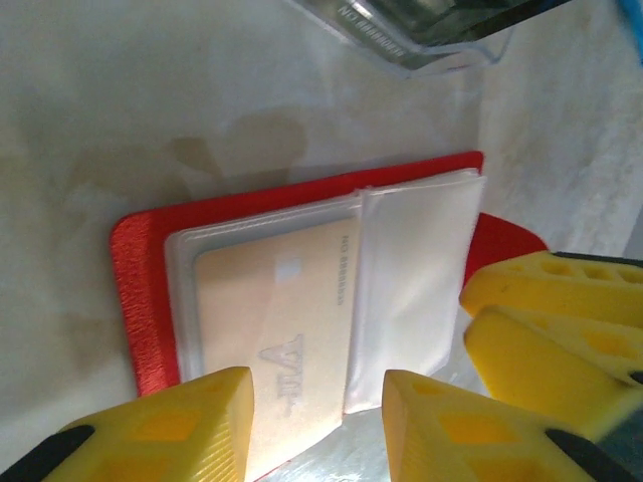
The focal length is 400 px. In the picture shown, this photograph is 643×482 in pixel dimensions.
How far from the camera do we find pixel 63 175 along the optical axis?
0.252ft

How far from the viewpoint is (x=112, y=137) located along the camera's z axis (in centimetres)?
8.0

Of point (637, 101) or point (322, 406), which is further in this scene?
point (637, 101)

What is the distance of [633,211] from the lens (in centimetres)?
46.9

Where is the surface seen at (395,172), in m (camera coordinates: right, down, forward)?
(0.029, -0.026, 0.141)

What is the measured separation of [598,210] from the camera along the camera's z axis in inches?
14.14

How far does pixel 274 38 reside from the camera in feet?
0.317

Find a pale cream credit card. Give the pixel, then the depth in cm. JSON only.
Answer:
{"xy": [291, 321], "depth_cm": 11.9}

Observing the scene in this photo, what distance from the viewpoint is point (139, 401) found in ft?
0.237

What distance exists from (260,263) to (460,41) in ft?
0.271

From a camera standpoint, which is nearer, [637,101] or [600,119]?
[600,119]

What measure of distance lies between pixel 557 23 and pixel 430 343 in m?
0.168

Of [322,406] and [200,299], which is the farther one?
[322,406]

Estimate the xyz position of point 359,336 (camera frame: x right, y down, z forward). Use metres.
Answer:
(0.016, 0.034, 0.146)

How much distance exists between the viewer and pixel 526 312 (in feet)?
0.346

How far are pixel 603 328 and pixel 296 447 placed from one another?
0.105m

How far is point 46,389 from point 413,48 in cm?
12.8

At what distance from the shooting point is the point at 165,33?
8.0 centimetres
